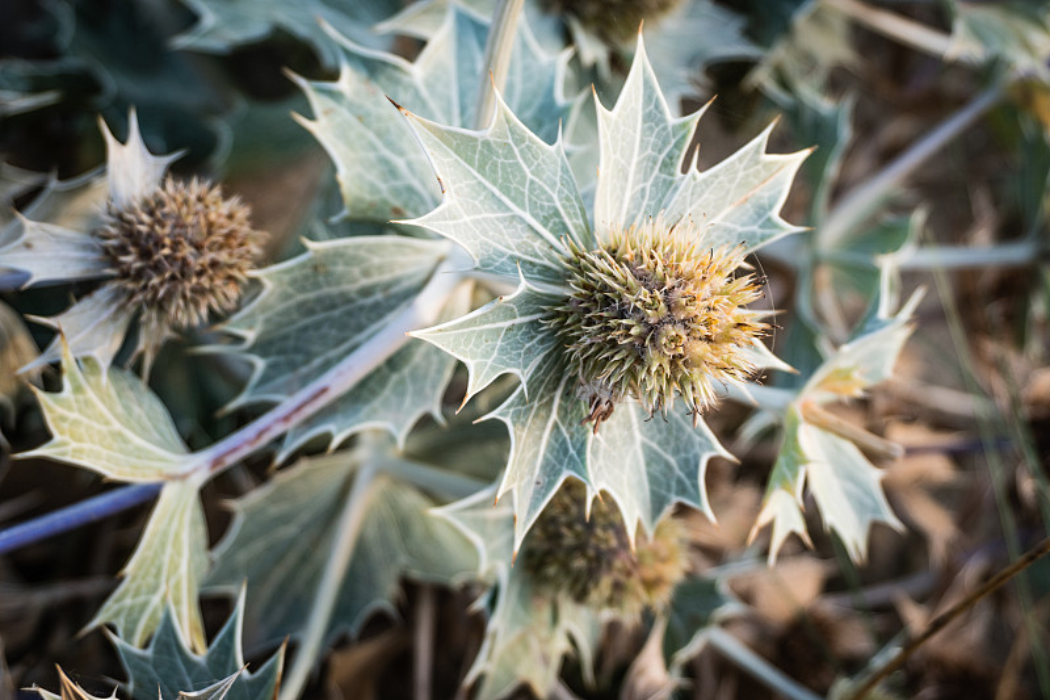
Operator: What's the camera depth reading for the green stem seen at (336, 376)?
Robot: It's 5.4 inches away.
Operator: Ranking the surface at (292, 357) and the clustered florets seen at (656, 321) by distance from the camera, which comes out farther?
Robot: The surface at (292, 357) is the more distant one.
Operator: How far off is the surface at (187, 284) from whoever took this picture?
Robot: Maybe 5.5 inches.
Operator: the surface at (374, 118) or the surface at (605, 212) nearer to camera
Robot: The surface at (605, 212) is closest.
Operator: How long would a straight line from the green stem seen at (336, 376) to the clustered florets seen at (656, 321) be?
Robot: Best guess: 1.6 inches.
